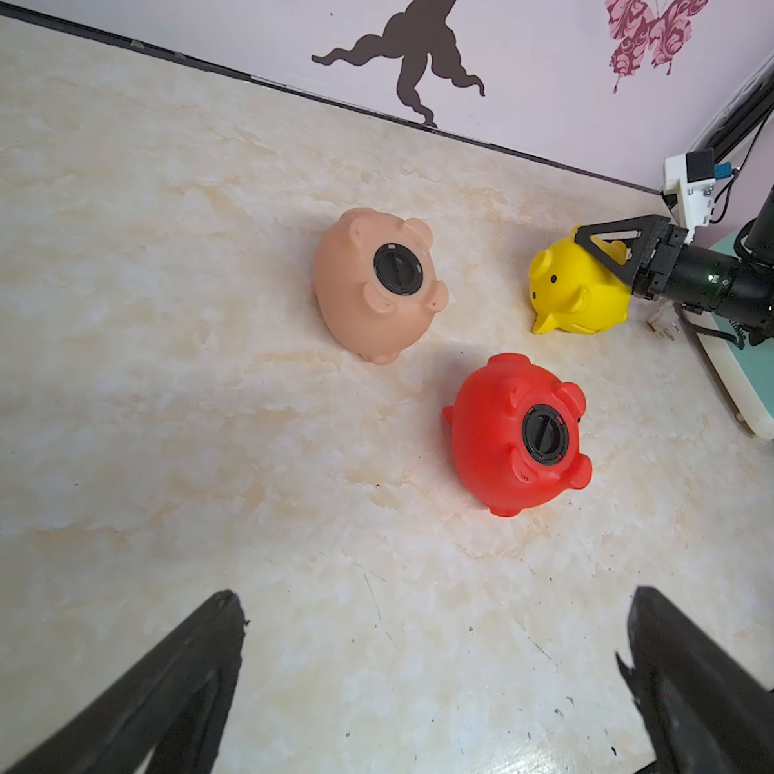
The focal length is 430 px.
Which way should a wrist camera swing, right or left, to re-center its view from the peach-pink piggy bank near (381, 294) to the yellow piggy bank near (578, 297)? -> right
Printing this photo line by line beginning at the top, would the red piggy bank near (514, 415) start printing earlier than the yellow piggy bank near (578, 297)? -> no
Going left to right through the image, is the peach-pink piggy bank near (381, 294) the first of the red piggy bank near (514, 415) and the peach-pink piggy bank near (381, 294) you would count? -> yes
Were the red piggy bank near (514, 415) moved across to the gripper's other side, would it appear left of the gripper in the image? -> yes
